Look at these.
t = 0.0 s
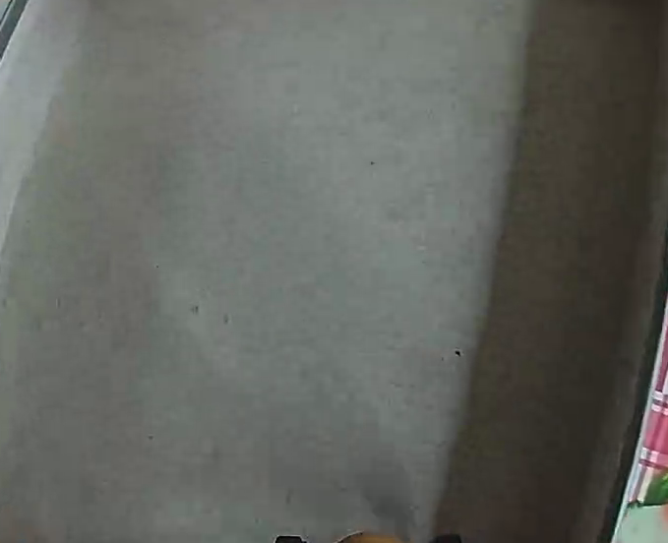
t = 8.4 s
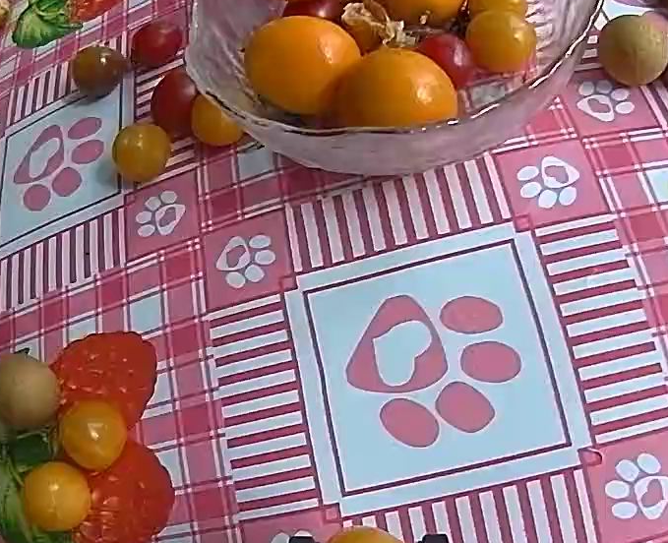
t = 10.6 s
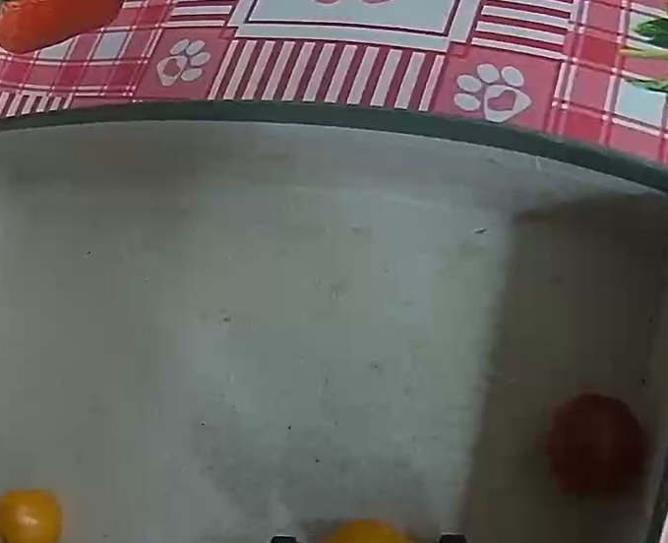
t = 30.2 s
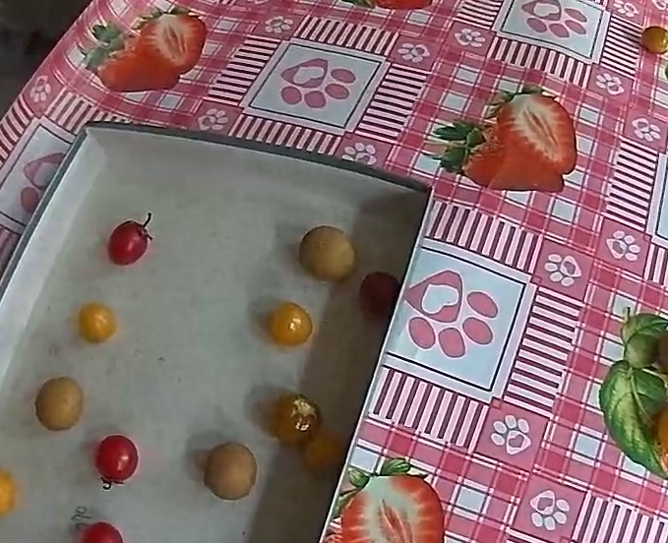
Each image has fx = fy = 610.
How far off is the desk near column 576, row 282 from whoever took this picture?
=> 302 mm
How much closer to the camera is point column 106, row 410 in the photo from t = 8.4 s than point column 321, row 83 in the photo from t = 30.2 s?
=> 202 mm
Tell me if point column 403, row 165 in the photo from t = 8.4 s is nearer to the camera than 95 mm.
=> no
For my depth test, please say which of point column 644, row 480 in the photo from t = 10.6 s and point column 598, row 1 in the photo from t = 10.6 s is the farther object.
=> point column 598, row 1 in the photo from t = 10.6 s
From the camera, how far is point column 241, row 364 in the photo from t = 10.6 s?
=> 147 mm
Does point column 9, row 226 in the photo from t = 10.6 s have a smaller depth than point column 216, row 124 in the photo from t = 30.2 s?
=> yes
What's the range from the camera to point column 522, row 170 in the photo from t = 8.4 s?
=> 182 mm
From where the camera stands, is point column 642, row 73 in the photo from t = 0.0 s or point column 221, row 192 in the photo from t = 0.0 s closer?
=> point column 642, row 73 in the photo from t = 0.0 s
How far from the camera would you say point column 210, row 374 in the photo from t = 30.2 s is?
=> 294 mm
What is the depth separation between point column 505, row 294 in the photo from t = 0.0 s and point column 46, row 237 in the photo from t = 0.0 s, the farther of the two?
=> 52 mm
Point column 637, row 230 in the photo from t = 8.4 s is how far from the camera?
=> 166 mm
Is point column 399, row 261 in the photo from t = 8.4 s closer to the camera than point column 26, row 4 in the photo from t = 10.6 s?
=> yes
